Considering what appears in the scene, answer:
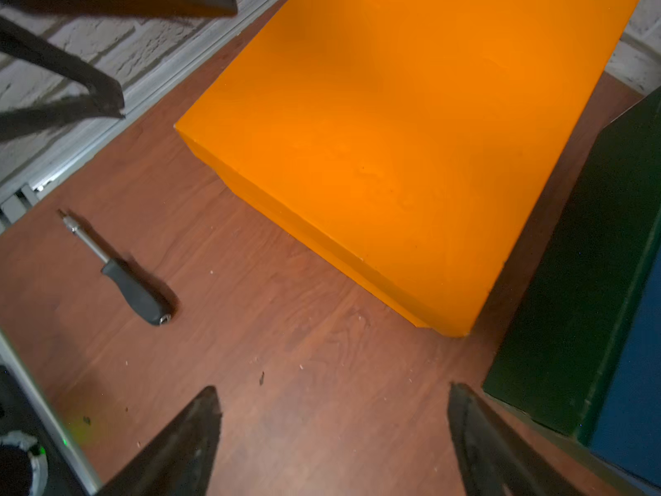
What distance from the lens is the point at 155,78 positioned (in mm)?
372

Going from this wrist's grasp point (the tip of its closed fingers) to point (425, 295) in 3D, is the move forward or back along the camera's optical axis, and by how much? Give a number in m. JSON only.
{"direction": "forward", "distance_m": 0.078}

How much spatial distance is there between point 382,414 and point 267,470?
0.383 feet

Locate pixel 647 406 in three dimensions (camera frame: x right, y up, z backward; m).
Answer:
(0.173, -0.080, -0.147)

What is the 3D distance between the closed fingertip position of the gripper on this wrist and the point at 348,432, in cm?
20.7

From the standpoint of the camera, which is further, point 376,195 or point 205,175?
point 205,175

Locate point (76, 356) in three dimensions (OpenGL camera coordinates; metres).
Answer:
(-0.256, -0.102, -0.290)

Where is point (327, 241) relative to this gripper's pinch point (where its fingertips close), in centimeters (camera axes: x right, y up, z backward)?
(-0.6, 5.4, -9.7)

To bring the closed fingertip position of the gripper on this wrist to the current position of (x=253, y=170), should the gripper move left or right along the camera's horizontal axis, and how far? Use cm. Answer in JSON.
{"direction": "left", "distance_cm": 5.8}

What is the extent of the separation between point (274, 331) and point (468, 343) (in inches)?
7.84

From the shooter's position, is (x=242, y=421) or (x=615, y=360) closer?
(x=615, y=360)

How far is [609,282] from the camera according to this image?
18.6cm

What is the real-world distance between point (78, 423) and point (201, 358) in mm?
124

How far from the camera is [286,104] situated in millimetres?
207

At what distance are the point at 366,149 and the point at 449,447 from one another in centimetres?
26.4

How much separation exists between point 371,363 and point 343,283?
0.264 feet

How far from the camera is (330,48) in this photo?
21.6 cm

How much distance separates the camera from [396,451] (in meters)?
0.262

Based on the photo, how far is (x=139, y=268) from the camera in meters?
0.309

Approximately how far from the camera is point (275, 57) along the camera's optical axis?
216mm

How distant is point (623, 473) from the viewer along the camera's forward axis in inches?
5.80

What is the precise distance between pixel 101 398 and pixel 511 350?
396mm

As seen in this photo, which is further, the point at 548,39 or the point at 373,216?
the point at 548,39

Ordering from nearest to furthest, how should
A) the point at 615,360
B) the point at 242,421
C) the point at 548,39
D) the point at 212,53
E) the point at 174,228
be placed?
the point at 615,360 < the point at 548,39 < the point at 242,421 < the point at 174,228 < the point at 212,53

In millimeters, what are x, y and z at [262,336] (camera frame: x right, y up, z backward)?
(-70, -84, -289)

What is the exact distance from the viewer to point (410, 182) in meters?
0.190

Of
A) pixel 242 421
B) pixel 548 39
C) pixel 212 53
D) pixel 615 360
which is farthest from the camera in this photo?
pixel 212 53
